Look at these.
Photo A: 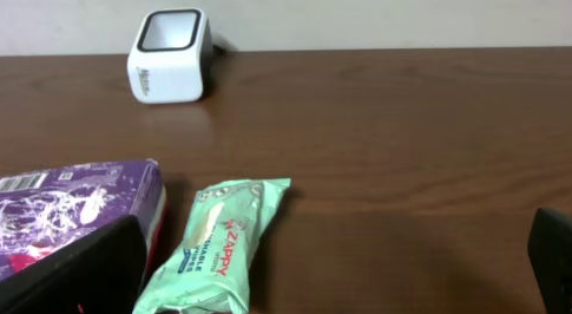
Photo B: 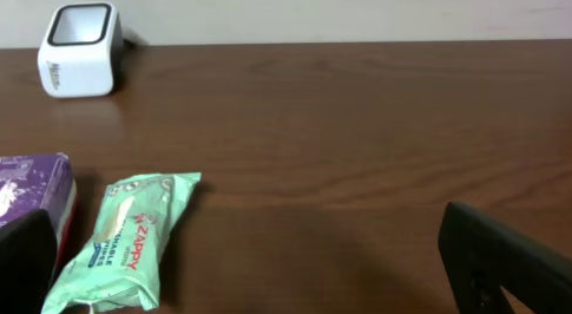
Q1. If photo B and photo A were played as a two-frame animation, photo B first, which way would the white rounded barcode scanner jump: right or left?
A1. Right.

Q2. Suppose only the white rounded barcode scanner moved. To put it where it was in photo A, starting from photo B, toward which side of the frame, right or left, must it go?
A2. Right.

